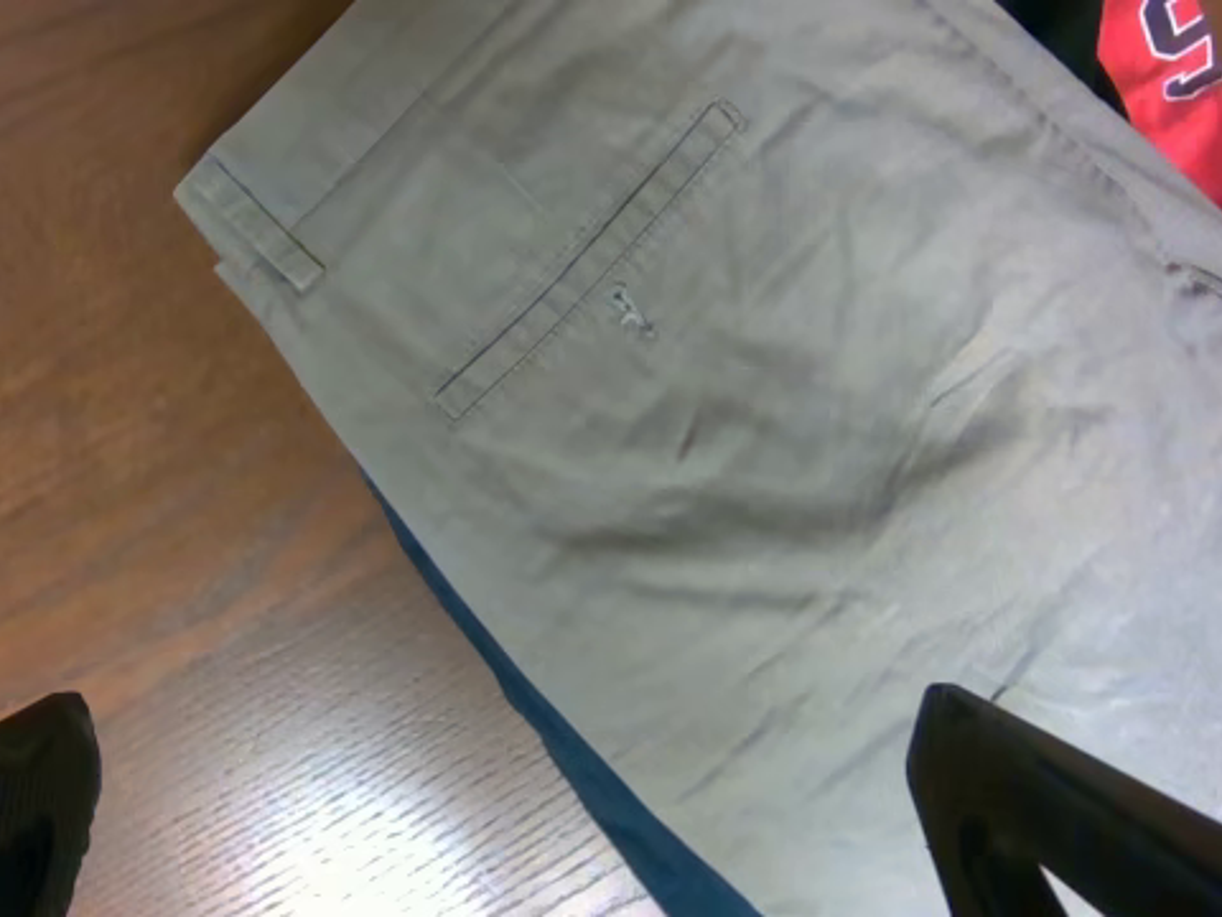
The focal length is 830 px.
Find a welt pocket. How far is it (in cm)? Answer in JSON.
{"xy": [716, 126], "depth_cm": 27.0}
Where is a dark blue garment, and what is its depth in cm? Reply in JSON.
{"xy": [675, 877], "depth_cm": 30.9}
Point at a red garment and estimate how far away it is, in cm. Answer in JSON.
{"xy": [1157, 52], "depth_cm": 31.8}
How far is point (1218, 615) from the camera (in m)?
0.309
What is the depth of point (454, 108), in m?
0.264
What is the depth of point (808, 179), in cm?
27.3
